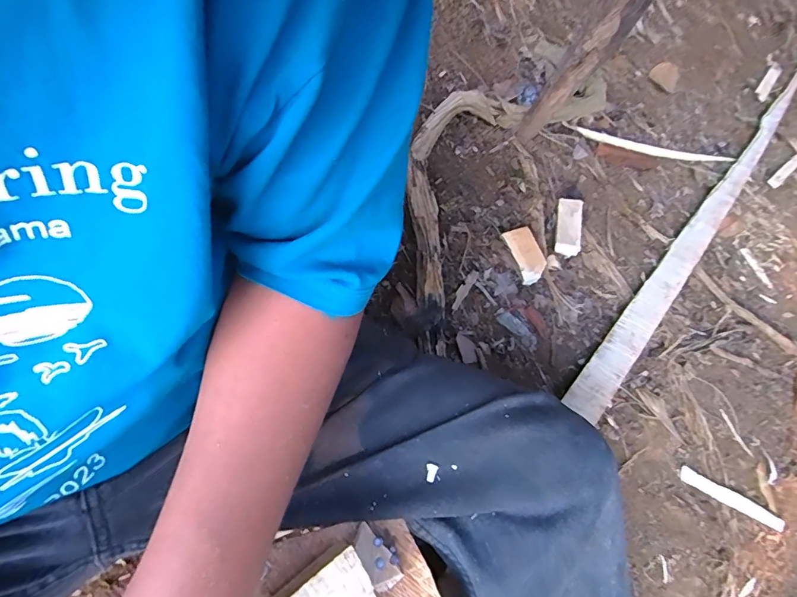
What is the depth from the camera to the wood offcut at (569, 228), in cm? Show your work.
Edge pixels: (571, 199), (567, 258)
True span parallel to the image plane ≈ 9.6 cm
Span in pixels = sqrt((571 - 567)^2 + (258 - 199)^2) = 59 px
Focal length ≈ 450 px
Distance = focal length * true span / span in pixels = 450 * 9.6 / 59 = 73.2 cm
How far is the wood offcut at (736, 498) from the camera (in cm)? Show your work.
Edge pixels: (678, 471), (785, 527)
True span parallel to the image plane ≈ 17.0 cm
Span in pixels = sqrt((785 - 678)^2 + (527 - 471)^2) = 121 px
Distance = focal length * true span / span in pixels = 450 * 17.0 / 121 = 63.2 cm
